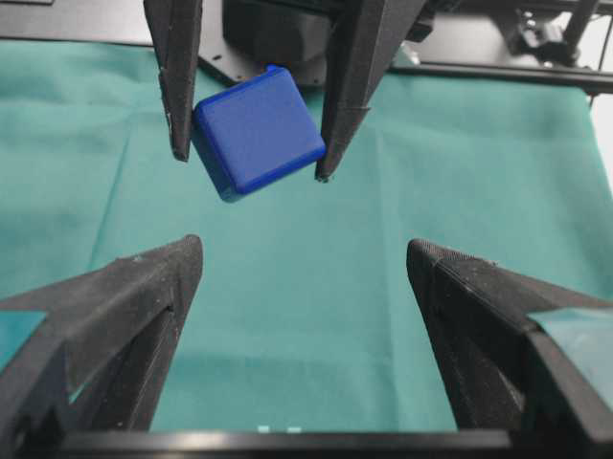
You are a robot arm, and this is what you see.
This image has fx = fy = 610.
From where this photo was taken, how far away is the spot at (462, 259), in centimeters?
13.9 cm

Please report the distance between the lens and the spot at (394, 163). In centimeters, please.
57.9 cm

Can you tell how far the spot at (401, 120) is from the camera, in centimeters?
61.7 cm

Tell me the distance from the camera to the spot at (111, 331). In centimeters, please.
10.3 cm

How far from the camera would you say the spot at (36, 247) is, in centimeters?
49.2 cm

